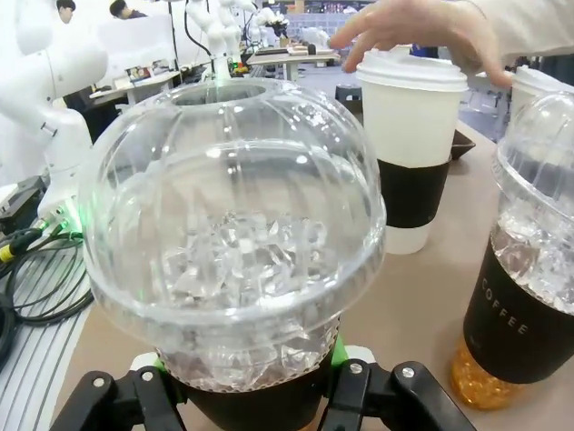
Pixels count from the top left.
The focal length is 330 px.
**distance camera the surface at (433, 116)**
around 20.8 cm

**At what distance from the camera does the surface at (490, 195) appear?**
around 36.7 cm

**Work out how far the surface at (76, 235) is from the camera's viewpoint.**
around 55.9 cm

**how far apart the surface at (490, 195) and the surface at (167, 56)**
around 235.8 cm

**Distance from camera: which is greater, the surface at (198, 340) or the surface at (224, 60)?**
the surface at (224, 60)

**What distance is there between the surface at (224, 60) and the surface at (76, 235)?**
around 194.5 cm

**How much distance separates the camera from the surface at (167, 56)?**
around 210.1 cm

